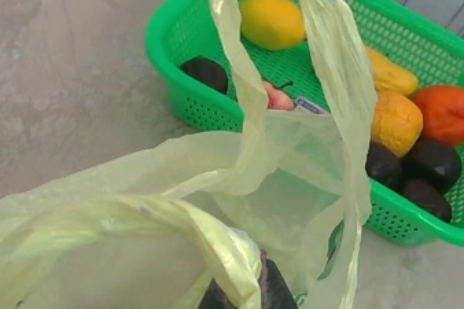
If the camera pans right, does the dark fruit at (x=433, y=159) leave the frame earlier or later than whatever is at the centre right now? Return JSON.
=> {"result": "later"}
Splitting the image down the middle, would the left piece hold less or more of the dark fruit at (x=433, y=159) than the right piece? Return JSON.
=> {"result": "less"}
